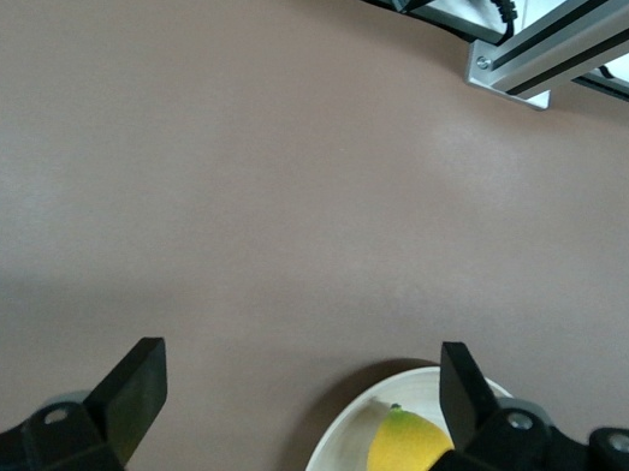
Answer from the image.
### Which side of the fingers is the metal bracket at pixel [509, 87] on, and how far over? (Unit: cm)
For the fingers to line up with the metal bracket at pixel [509, 87], the hand should shift 15.8 cm to the right.

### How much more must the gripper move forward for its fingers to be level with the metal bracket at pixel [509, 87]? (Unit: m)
Ignoring sideways offset, the metal bracket at pixel [509, 87] is ahead of the fingertips along the tool axis by 0.239 m.

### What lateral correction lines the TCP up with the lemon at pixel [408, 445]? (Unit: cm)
For the fingers to line up with the lemon at pixel [408, 445], the hand should shift 5.6 cm to the right.

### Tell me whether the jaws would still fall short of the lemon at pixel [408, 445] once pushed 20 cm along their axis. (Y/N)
N.

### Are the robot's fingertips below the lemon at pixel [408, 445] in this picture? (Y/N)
N.

